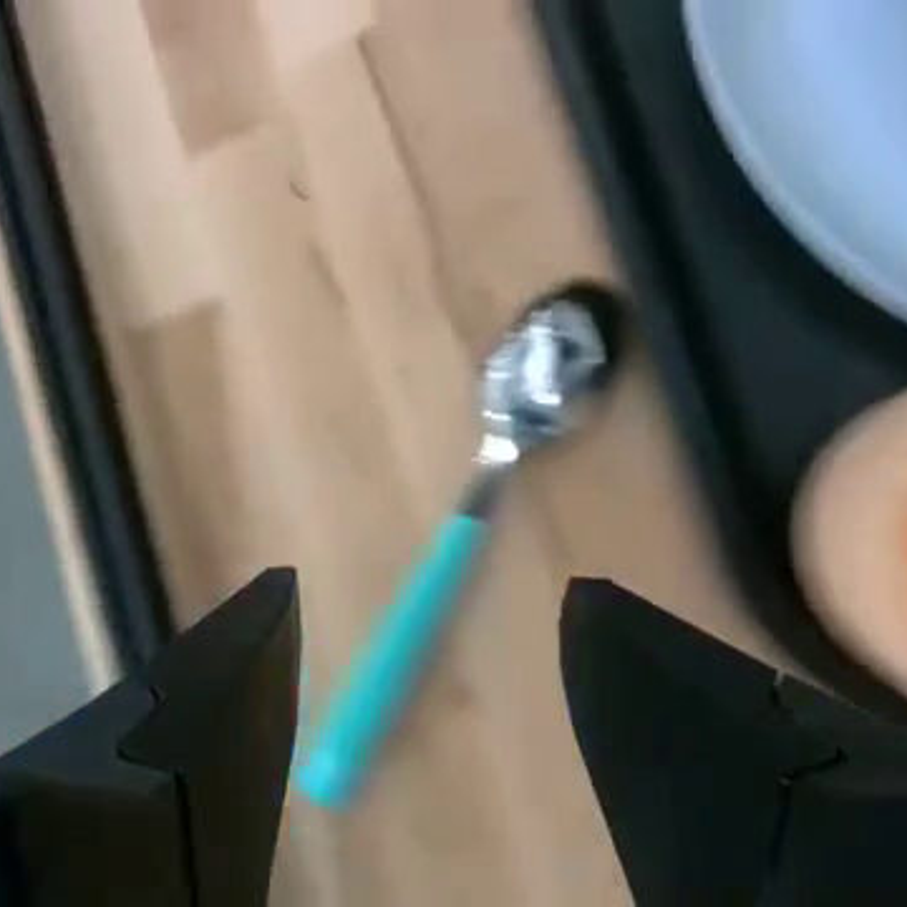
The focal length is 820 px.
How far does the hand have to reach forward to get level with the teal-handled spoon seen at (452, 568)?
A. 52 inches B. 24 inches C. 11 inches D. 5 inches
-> D.
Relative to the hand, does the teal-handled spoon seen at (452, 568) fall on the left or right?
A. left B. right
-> B.
